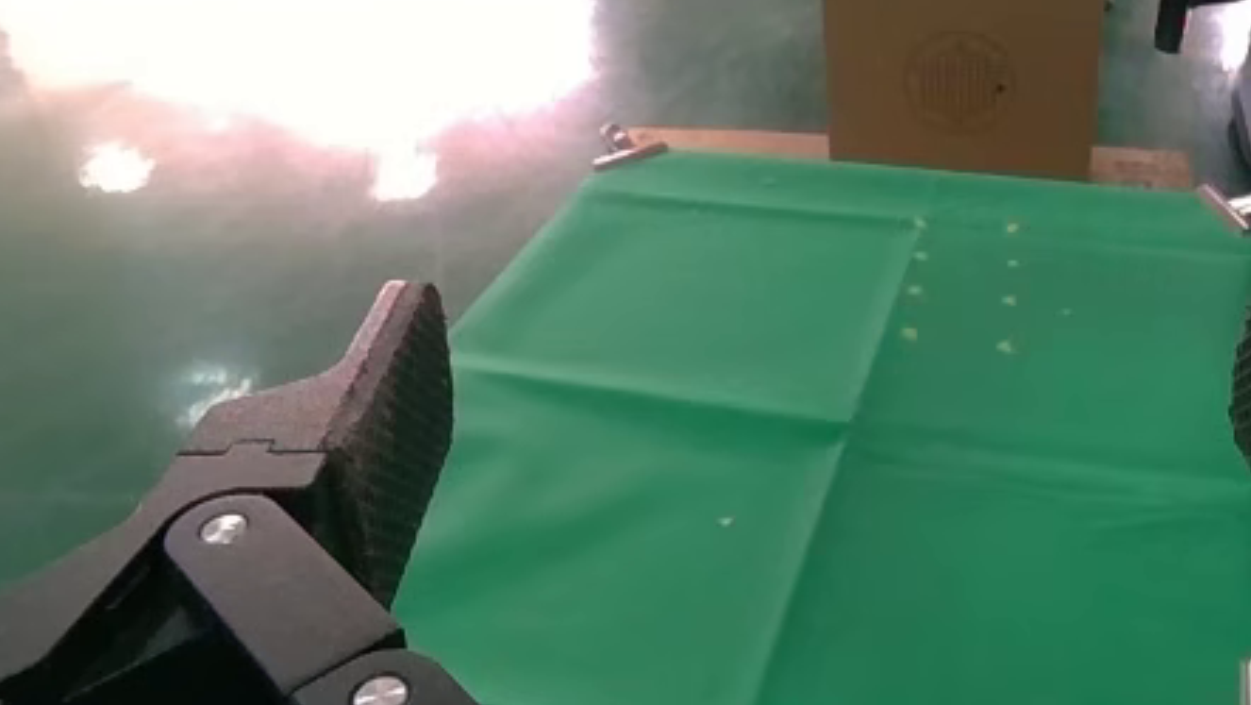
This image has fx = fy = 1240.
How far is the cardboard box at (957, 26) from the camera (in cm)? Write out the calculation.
Actual span ≈ 35.3 cm
Edge pixels: (825, 17), (1099, 36)
Apparent span = √((1099 - 825)² + (36 - 17)²) = 275 px
Depth = focal length × actual span / apparent span = 1240 × 35.3 / 275 = 159.2 cm
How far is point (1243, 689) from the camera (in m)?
0.620
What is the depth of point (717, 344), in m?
0.873
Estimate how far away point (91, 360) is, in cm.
196.0
